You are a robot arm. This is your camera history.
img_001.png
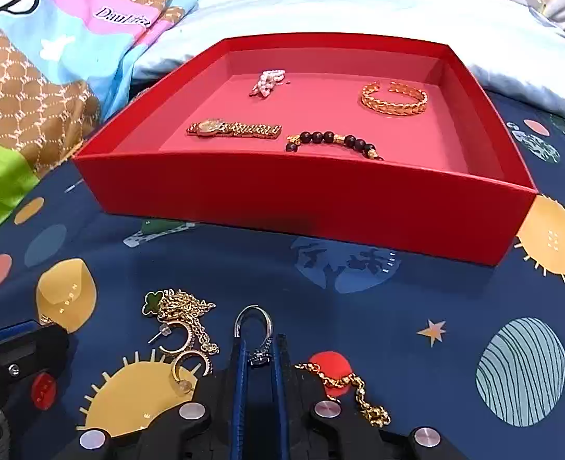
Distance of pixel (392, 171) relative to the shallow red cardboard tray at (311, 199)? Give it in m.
0.039
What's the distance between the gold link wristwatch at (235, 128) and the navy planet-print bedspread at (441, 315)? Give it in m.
0.193
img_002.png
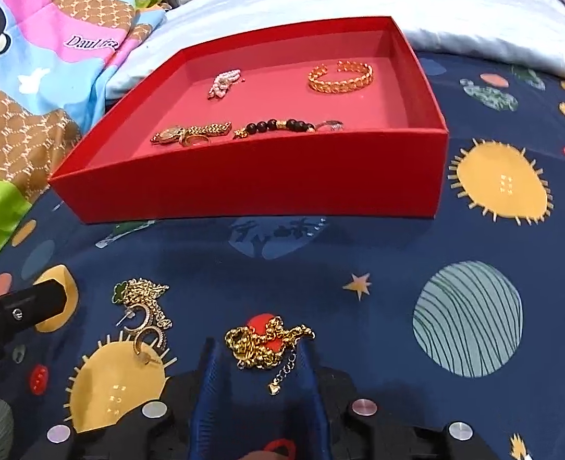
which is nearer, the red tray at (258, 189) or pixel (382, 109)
red tray at (258, 189)
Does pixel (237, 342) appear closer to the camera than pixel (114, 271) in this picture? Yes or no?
yes
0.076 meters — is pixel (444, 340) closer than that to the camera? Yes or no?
no
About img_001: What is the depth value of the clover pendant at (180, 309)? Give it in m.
0.140
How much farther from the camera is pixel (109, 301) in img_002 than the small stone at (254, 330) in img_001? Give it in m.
0.029
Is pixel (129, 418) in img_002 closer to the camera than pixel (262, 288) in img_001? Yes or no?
yes
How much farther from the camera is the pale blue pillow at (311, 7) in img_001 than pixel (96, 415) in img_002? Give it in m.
0.350
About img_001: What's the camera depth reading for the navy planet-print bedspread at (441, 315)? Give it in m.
0.121
